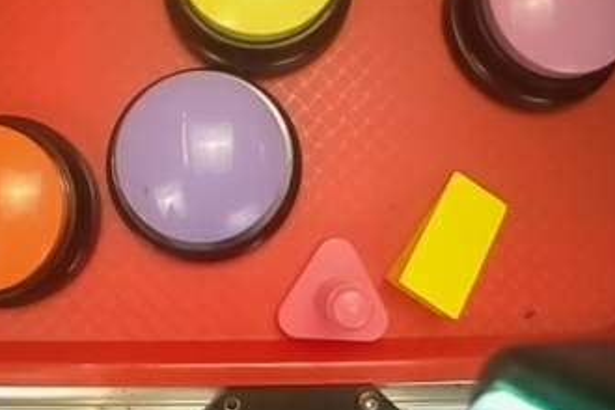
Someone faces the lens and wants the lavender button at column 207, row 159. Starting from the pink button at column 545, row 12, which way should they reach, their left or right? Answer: right
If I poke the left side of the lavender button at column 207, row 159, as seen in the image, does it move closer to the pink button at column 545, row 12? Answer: yes
